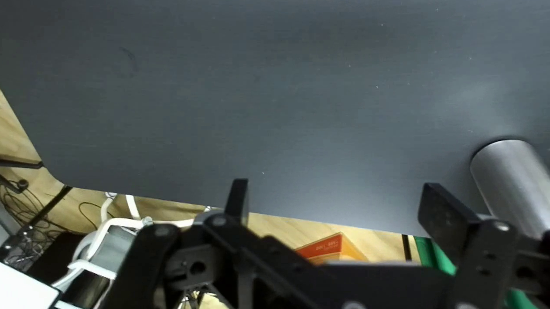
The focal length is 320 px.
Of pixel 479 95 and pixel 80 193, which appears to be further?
pixel 80 193

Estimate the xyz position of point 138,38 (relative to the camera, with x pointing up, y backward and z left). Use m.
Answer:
(0.193, -0.532, 0.226)

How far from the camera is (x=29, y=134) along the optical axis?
722 millimetres

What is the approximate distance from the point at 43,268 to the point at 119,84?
6.220ft

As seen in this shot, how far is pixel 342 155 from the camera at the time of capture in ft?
1.96

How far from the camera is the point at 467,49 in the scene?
1.469 feet

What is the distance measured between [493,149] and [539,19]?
19.3 cm

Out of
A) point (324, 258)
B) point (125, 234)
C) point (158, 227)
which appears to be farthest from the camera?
point (324, 258)

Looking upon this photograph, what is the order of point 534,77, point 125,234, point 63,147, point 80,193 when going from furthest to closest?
point 80,193
point 125,234
point 63,147
point 534,77

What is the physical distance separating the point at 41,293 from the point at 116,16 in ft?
3.89

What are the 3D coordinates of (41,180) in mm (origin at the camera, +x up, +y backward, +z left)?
(-171, -2097, 1526)

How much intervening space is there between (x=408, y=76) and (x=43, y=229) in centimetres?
262.1

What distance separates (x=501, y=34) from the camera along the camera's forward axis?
429 millimetres

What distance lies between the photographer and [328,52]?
19.19 inches

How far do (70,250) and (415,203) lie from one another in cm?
218.0

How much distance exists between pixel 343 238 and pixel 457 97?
1413mm

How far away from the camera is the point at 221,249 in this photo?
0.347 feet

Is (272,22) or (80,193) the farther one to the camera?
(80,193)

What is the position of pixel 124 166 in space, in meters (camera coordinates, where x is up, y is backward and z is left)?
(-0.027, -0.728, 0.343)

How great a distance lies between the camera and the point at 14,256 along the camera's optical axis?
6.723 ft

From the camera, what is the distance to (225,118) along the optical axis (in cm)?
59.8

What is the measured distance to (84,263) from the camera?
1363mm

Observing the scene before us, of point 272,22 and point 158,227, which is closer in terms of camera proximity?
point 158,227
